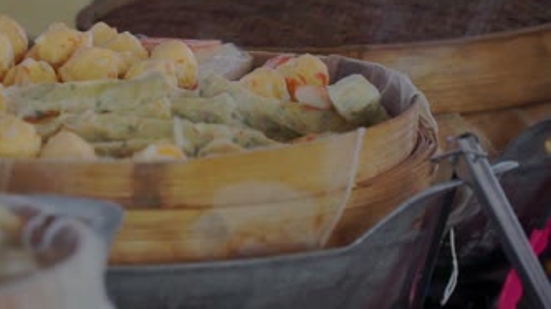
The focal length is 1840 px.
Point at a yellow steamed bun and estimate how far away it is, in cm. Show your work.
Position in the image: (91, 65)
Edge pixels: (60, 70), (119, 60)
Size in the image = √((119 - 60)² + (70 - 60)²) = 60 px
Real size ≈ 4.8 cm
Distance from the camera = focal length · real size / size in the image = 1840 · 4.8 / 60 = 147.2 cm
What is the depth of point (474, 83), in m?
1.757
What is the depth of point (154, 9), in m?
2.025
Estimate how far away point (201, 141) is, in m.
1.364
